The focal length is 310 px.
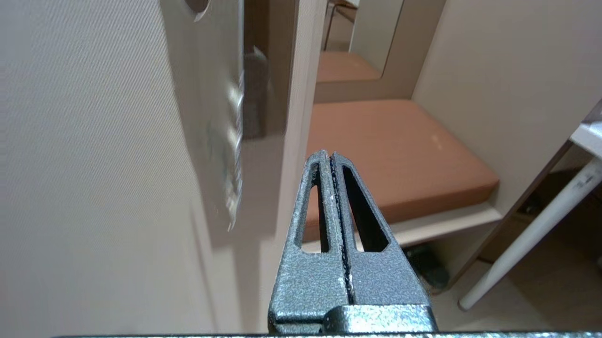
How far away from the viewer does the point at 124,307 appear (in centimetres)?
35.9

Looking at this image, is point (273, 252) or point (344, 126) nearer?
point (273, 252)

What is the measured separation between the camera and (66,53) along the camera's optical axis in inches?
7.20

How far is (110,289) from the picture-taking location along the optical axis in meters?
0.329

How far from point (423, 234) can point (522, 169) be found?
296 mm

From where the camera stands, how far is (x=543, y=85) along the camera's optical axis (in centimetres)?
67.3

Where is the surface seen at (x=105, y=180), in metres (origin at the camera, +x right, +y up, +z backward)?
(-0.160, -0.006, -0.246)

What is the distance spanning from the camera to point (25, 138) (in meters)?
0.204

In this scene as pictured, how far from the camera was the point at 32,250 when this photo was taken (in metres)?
0.261

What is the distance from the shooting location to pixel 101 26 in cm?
18.1

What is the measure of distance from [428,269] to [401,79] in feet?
2.115

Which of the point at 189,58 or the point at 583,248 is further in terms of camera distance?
the point at 583,248

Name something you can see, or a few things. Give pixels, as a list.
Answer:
- sign [221,140]

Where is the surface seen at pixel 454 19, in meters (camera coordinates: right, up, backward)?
(0.429, 0.436, -0.859)

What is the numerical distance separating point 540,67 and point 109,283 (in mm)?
886

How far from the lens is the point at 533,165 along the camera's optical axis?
2.367 ft

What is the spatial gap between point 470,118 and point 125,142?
2.902 feet

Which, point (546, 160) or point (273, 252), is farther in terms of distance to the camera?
point (546, 160)
